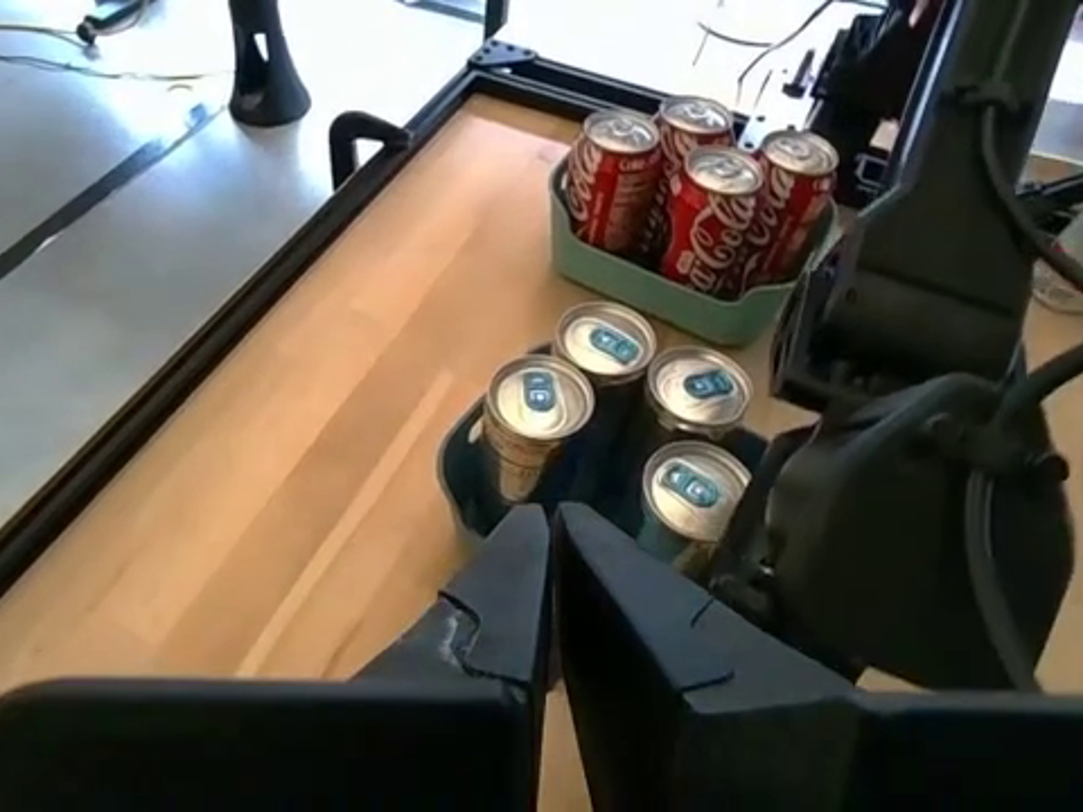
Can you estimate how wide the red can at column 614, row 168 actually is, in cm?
6.5 cm

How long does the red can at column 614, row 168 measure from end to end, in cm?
9.7 cm

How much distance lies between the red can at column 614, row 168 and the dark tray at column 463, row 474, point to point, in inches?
10.3 in

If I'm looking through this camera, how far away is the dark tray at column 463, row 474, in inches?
16.3 in

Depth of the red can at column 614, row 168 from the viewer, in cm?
52.4 cm

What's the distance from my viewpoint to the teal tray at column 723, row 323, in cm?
55.2 cm

